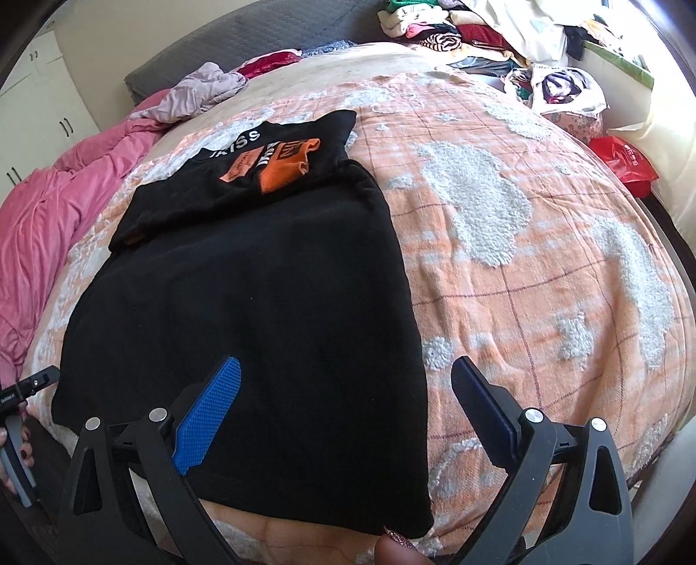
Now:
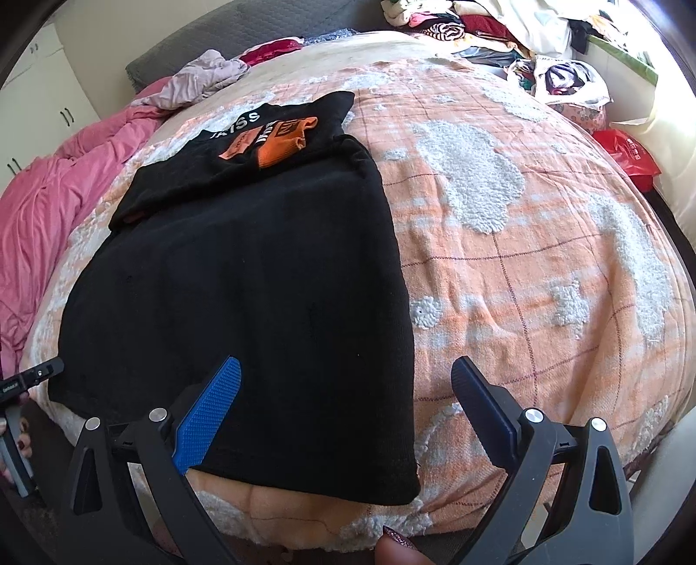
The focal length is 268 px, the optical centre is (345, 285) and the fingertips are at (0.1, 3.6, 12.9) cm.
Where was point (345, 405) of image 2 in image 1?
[359, 444]
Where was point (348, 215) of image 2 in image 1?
[357, 252]
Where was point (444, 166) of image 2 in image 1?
[451, 194]
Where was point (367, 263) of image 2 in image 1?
[379, 304]
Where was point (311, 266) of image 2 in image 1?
[321, 304]
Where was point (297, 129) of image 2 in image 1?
[299, 152]
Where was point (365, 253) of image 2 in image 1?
[376, 293]
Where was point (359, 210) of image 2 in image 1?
[368, 245]
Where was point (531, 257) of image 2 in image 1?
[538, 290]
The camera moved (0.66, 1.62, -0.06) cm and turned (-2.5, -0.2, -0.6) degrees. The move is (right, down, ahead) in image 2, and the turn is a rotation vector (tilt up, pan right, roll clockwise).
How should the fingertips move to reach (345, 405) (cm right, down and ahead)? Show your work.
Same point in image 1: (359, 444)
Lens distortion: too large to triangulate
Depth ≈ 11.6 cm
Right of the camera ≈ 0.0 cm
Down from the camera ≈ 5.6 cm
From the fingertips = (right, down, depth) − fingertips = (0.0, 5.6, 11.6) − (0.1, 3.6, 12.9) = (-0.1, 2.0, -1.3) cm
If I closed now, would that point be between the fingertips? maybe
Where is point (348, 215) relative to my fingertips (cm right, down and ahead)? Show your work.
Same point in image 1: (357, 252)
Lens distortion: small
With the camera's turn undone = (357, 252) rotated by (2.5, 0.2, 0.6) degrees = (358, 240)
Disparity in y = 240 − 215 = 25 px
Pixels from centre = 240 − 285 = -45 px
Depth = (focal length × move down − pixels from centre × move ahead) / disparity = (268 × 1.62 − (-45) × (-0.06)) / 25 = (434.16 − 2.7) / 25 = 431.46 / 25 = 17.3 cm
Right of the camera = (x − centre x) × depth / focal length = (348 − 345) × 17.3 / 268 = 0.2 cm
Down from the camera = (y − centre y) × depth / focal length = (215 − 285) × 17.3 / 268 = -4.5 cm
From the fingertips = (right, down, depth) − fingertips = (0.2, -4.5, 17.3) − (0.1, 3.6, 12.9) = (0.1, -8.1, 4.4) cm
If I closed now, would that point be between the fingertips? no
